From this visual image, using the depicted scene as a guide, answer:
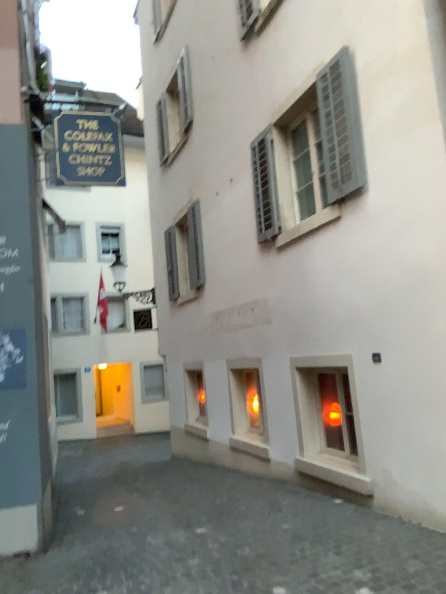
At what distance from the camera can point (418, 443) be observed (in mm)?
3965

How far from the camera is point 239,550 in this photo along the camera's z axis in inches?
156

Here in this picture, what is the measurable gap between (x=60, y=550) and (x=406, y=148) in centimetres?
444

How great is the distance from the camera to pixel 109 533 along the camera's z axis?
14.8 feet

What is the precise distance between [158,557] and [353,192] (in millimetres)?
3576

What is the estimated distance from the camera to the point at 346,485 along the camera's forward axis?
4902 millimetres

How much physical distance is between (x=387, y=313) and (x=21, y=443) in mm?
3345

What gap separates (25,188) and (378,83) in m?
3.32

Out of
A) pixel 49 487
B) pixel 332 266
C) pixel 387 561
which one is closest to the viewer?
pixel 387 561

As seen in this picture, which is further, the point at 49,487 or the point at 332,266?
the point at 332,266

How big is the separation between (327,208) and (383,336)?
143 cm

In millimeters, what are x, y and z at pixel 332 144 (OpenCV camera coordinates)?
(1088, -1450, 4848)

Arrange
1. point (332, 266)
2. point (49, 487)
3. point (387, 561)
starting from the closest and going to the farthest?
point (387, 561), point (49, 487), point (332, 266)

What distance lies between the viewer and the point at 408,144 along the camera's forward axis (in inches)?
157

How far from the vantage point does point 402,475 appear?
4176mm

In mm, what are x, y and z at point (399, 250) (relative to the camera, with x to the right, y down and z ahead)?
(1487, -335, 4113)

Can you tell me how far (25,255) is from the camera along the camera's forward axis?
14.5 ft

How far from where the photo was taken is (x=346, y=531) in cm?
401

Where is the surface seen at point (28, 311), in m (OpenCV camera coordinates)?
(-1.72, 0.18, 4.34)

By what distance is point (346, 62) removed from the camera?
464 cm

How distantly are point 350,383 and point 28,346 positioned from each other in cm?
308
